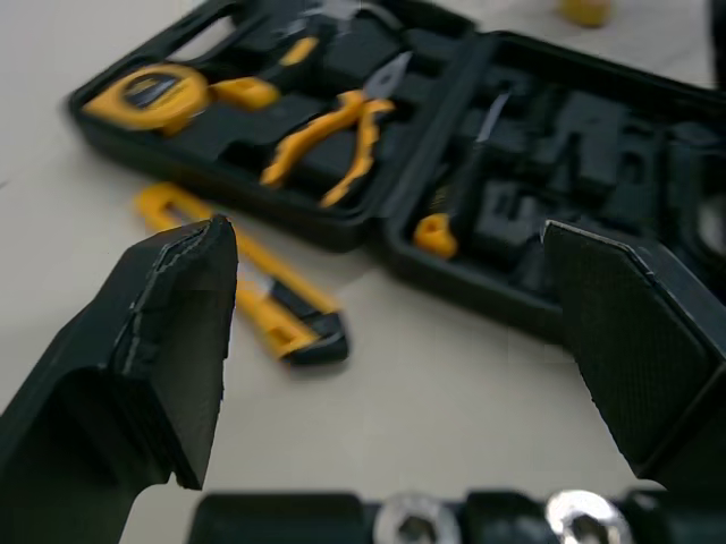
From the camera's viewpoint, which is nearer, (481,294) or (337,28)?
(481,294)

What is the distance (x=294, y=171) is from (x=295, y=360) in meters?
0.11

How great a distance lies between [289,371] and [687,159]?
0.893ft

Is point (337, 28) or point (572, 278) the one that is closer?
point (572, 278)

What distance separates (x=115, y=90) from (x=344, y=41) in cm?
15.5

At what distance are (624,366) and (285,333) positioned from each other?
0.16 metres

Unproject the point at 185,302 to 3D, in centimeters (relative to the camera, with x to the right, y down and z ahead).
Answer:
(-2.6, 0.5, 6.6)

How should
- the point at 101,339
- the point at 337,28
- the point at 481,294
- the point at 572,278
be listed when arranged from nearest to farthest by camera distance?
the point at 101,339, the point at 572,278, the point at 481,294, the point at 337,28

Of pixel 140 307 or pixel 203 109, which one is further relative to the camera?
pixel 203 109

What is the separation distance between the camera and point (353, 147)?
26.3 centimetres

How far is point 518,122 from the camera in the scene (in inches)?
11.50

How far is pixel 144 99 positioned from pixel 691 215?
32.3 cm

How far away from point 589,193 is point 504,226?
6.9cm

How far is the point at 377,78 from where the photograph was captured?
295 millimetres

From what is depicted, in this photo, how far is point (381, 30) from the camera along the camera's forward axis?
0.33 meters

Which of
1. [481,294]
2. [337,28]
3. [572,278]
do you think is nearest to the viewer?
[572,278]

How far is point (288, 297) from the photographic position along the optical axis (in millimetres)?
220

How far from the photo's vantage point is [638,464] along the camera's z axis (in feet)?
0.22

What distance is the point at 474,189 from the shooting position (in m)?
0.25

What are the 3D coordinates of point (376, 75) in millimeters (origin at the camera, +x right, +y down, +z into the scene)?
(9, -131, 297)

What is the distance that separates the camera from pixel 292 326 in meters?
0.21

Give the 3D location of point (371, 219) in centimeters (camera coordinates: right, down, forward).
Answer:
(0.4, -2.7, 23.2)

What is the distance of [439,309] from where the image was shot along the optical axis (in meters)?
0.23
